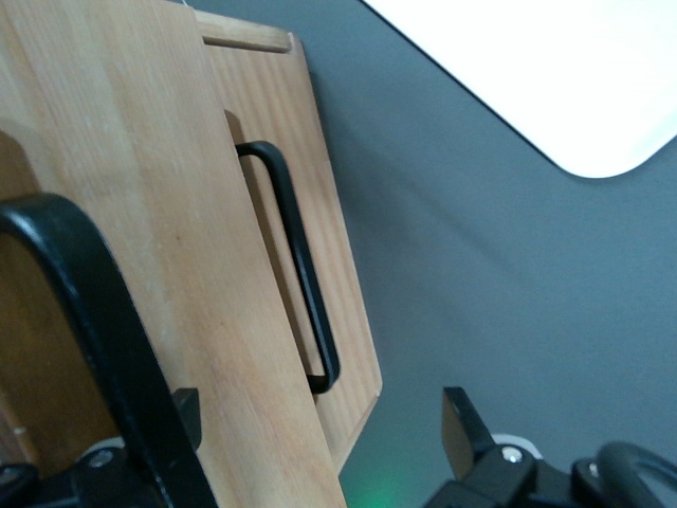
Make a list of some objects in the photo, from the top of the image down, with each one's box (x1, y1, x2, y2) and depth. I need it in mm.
wooden drawer cabinet: [0, 0, 381, 507], 146 mm
white board: [364, 0, 677, 178], 261 mm

